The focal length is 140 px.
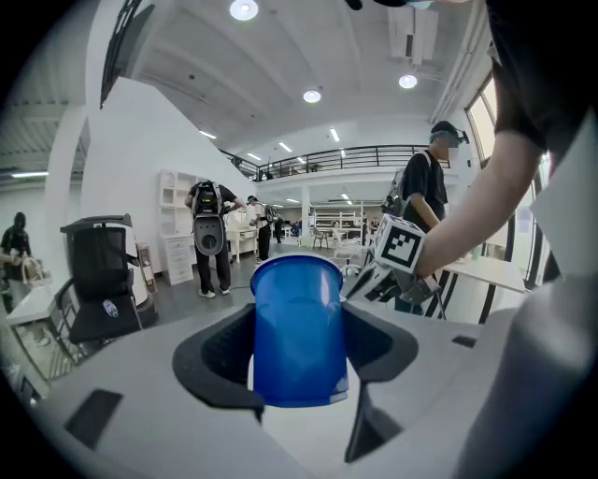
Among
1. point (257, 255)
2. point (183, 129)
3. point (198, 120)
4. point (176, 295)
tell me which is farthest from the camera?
point (198, 120)

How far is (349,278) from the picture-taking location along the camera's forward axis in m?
2.434

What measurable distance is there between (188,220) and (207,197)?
136.5 centimetres

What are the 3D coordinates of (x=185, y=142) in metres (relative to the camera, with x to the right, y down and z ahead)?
(-2.180, -1.847, 1.996)

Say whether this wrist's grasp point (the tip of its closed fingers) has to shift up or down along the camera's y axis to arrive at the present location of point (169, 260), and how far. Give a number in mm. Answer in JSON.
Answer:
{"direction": "down", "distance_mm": 296}

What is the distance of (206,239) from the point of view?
1444 mm

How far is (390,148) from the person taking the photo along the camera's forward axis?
3910 millimetres

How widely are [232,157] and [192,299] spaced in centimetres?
541.5

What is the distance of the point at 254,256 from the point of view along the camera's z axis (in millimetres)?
3682

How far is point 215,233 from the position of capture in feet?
4.938

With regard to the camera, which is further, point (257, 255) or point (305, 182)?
point (305, 182)

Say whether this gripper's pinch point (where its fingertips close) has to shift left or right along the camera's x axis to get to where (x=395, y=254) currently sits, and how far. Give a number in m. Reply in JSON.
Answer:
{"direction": "right", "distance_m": 0.142}

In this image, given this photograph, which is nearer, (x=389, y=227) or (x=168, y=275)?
(x=389, y=227)

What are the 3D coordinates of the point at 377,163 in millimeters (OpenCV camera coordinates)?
(2685, -2507, 4067)

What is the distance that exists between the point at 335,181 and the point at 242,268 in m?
4.023

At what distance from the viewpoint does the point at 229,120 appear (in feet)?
15.934

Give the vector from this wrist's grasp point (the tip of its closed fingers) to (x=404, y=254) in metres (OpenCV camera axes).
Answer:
(0.154, -0.028, 0.073)

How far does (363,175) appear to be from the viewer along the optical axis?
4.193 meters

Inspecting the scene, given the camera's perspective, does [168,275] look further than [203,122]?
No

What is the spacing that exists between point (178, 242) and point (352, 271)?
3083 millimetres

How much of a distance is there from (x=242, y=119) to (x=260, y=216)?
5319 millimetres

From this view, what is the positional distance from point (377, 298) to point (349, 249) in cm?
251.5

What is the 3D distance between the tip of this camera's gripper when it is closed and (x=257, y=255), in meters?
3.829

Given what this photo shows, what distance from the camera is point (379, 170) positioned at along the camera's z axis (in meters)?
3.911

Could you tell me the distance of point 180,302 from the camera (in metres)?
1.368

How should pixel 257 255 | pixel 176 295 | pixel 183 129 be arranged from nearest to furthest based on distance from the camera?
1. pixel 176 295
2. pixel 183 129
3. pixel 257 255

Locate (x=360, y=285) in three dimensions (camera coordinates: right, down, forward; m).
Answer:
(0.137, 0.106, 0.283)
